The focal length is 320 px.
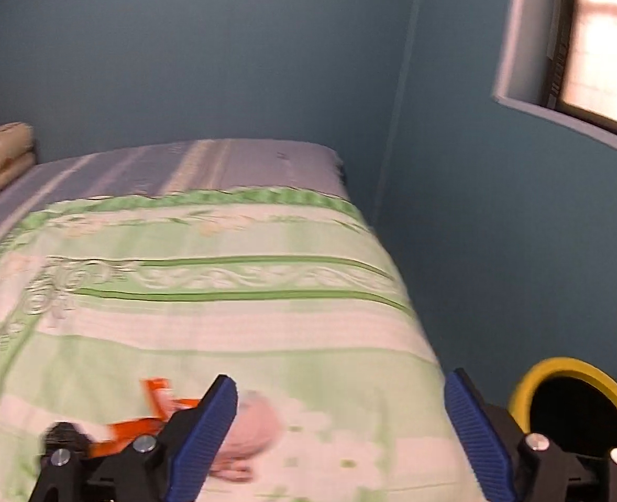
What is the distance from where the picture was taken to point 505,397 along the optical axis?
630 mm

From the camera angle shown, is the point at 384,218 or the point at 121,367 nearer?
the point at 121,367

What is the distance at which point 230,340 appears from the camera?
39.0cm

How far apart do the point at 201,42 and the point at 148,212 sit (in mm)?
1111

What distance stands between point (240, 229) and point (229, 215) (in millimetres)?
71

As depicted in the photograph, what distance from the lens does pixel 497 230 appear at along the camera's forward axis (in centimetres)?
74.3

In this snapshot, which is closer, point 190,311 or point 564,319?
point 190,311

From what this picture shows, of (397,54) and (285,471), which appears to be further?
(397,54)

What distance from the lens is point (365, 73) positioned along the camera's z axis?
140.4 centimetres

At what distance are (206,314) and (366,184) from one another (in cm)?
144.6

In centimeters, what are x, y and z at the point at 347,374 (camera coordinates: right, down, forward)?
(4.3, 13.8, 34.0)

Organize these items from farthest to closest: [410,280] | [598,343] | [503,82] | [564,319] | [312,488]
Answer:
[410,280] > [503,82] > [564,319] > [598,343] > [312,488]

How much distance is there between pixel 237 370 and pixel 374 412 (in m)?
0.165

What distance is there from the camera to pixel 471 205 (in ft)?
2.854

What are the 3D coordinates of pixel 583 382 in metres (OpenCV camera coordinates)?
(0.409, 0.183, 0.317)

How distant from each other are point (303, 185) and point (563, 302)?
760 mm

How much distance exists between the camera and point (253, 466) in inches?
9.82

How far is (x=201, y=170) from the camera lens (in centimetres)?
108.3

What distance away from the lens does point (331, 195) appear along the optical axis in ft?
2.915

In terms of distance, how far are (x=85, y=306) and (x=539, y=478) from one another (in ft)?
1.839

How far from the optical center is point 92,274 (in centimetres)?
48.9

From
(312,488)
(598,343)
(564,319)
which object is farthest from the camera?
(564,319)

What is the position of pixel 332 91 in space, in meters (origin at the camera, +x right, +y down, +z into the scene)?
(0.102, -0.794, 1.450)
